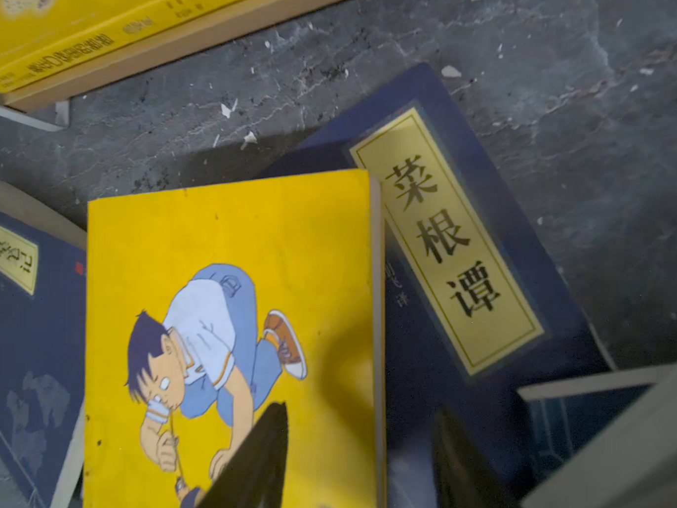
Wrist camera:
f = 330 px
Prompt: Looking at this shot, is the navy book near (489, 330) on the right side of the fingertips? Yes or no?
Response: Yes.

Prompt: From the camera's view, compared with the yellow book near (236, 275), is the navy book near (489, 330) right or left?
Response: right

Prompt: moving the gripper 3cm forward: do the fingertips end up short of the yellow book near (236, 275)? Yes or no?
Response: Yes.

